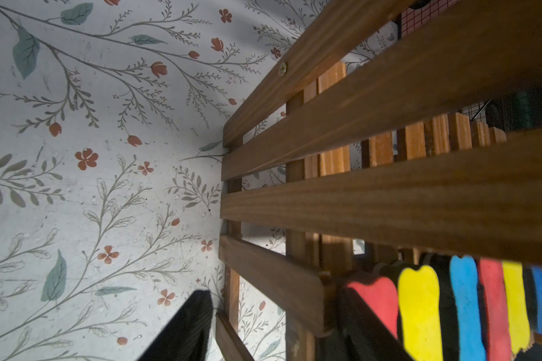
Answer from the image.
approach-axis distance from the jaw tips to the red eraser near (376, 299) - 7 mm
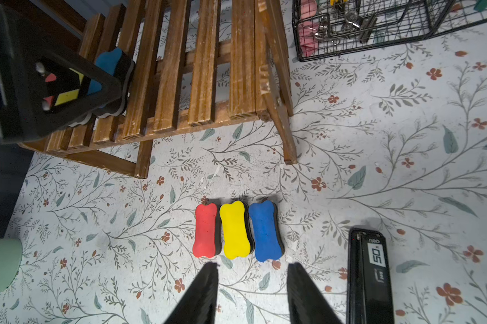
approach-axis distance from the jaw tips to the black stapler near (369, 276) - 59 mm
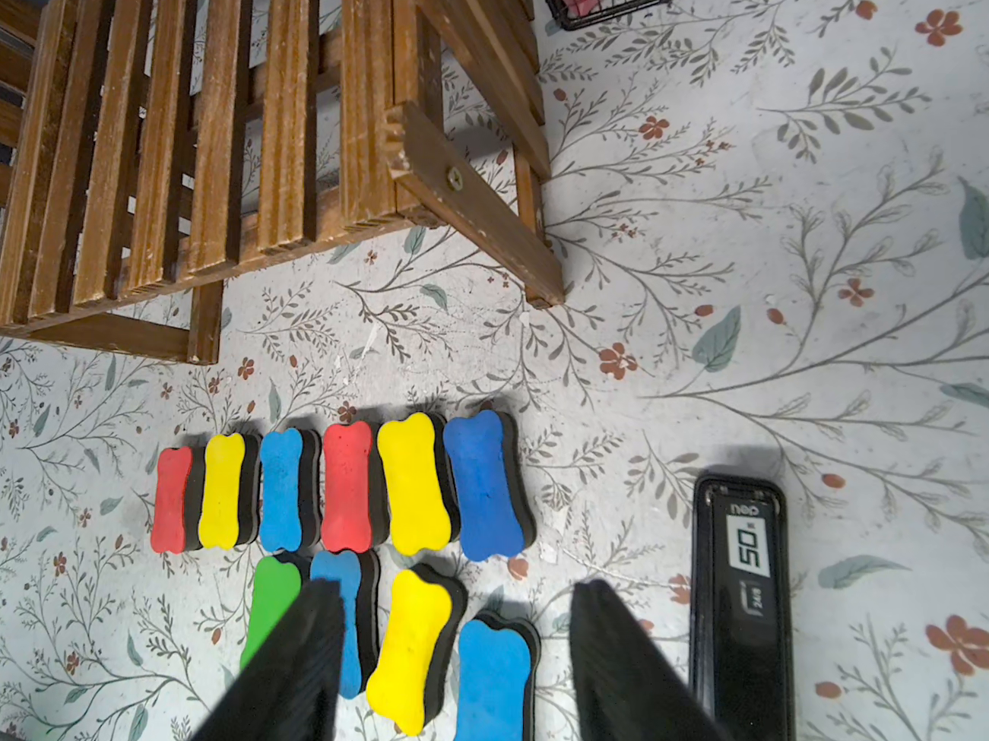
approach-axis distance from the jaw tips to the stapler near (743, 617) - 64 mm
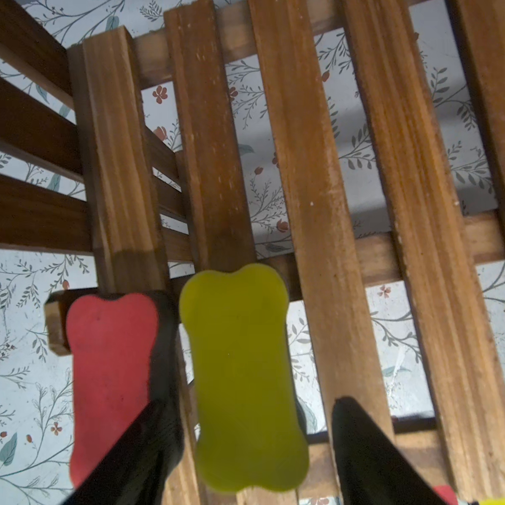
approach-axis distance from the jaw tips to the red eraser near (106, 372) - 12 mm
